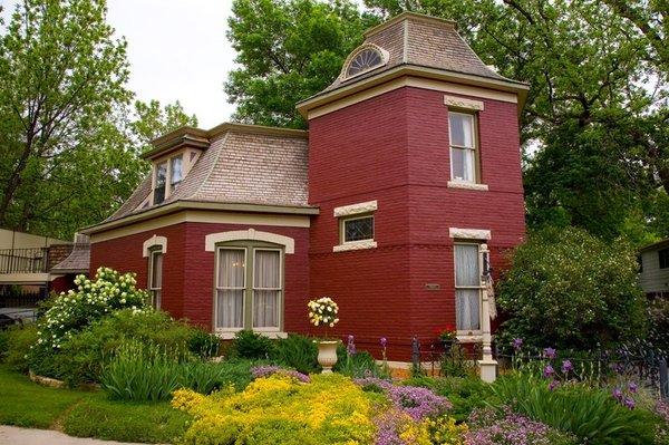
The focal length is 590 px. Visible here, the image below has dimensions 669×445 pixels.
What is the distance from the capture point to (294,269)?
16406 mm

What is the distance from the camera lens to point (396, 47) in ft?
52.7

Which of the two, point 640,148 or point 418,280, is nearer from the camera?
point 418,280

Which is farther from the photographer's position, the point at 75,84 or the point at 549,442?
the point at 75,84

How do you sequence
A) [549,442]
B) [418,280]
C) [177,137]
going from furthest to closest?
1. [177,137]
2. [418,280]
3. [549,442]

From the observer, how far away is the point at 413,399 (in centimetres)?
841

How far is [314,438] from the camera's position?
684 cm

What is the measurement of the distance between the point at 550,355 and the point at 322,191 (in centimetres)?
889

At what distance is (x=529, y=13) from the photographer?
910 inches

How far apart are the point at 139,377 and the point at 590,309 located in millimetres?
9269

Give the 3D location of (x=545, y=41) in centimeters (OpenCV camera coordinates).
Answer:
(783, -669, 2194)

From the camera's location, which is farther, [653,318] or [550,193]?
[550,193]

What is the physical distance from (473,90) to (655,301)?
27.0ft

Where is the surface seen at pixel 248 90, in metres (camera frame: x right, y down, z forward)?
(-4.03, -6.14, 27.62)

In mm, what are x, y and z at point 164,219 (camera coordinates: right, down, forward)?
(-4728, -93, 16469)

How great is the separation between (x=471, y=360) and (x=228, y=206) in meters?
7.17

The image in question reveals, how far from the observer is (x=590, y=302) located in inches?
496

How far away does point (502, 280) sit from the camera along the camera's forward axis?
14.6m

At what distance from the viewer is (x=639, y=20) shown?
70.3ft

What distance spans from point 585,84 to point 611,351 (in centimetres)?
1160

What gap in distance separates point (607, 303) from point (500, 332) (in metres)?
2.53

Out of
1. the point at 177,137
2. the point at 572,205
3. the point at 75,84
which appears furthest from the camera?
the point at 75,84

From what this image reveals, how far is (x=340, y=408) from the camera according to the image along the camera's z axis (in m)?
7.77
